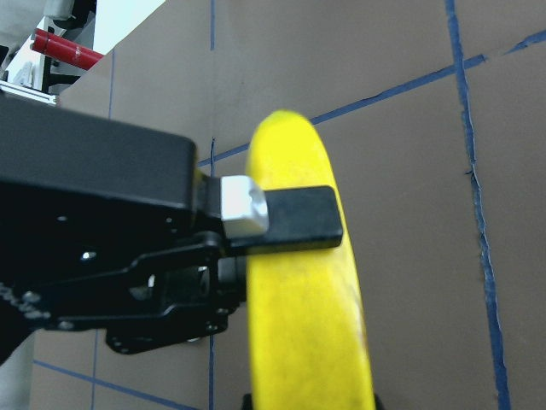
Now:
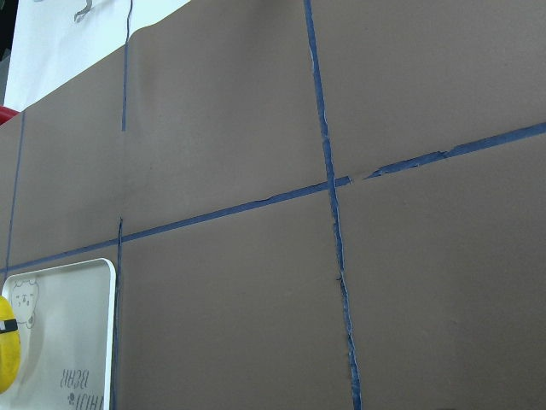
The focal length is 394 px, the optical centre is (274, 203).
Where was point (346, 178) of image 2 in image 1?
[480, 56]
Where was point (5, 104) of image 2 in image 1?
[94, 51]
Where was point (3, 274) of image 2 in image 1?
hidden
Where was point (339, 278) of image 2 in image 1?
[469, 172]
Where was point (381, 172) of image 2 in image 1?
[528, 43]
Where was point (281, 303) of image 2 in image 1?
[394, 206]
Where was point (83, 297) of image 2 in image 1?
hidden
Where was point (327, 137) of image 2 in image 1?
[453, 13]
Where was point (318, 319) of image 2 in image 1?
[441, 220]
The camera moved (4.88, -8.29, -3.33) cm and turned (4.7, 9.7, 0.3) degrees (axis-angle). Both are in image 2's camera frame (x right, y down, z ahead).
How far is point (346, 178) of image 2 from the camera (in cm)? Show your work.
Same point in image 1: (480, 56)
Lens distortion: small
Corrected for the turn = (480, 56) rotated by (-4.7, -9.7, -0.3) degrees = (397, 100)
Parallax in y = 100 - 178 = -78 px
Pixels from centre = 100 - 203 = -103 px
Depth = (focal length × move down - pixels from centre × move ahead) / parallax = (394 × (-8.29) - (-103) × (-3.33)) / (-78) = (-3266.26 - 342.99) / (-78) = -3609.25 / (-78) = 46.3 cm
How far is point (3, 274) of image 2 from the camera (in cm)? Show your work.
Same point in image 1: hidden, so can't triangulate
Estimated depth ≈ 88.6 cm
